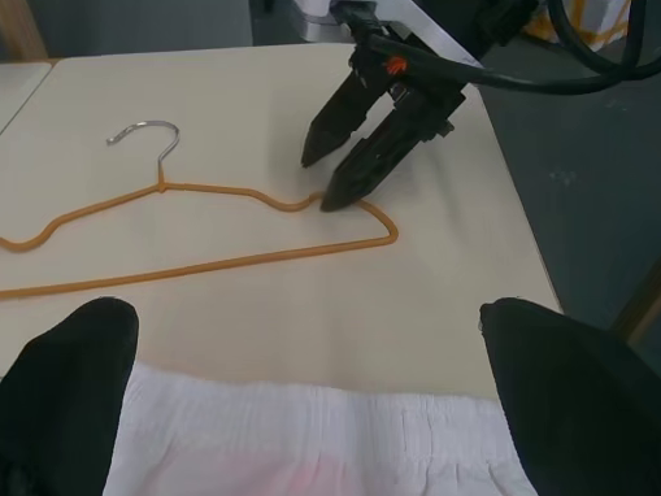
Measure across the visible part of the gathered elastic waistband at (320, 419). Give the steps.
Physical size ≈ 2.5 cm
Edge pixels: (317, 454), (324, 388)
Size in the image = √((324 - 317)² + (454 - 388)²) = 66 px
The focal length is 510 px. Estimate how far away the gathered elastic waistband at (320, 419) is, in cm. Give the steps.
Depth = focal length · physical size / size in the image = 510 · 2.5 / 66 = 19.3 cm
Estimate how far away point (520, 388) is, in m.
0.088
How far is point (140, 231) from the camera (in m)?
0.304
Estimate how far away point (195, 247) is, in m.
0.291
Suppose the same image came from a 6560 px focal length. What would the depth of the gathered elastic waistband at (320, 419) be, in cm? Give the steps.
Depth = focal length · physical size / size in the image = 6560 · 2.5 / 66 = 248.5 cm
